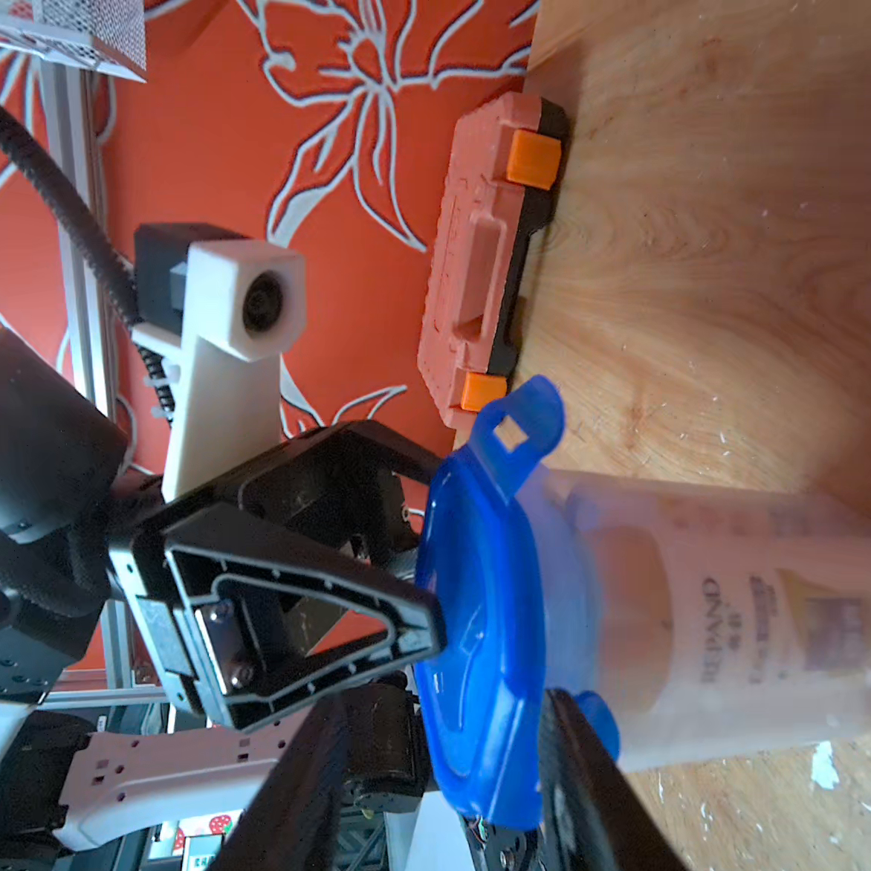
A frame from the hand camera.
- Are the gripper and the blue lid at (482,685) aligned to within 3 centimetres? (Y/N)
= Y
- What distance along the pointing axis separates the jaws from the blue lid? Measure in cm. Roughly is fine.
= 2
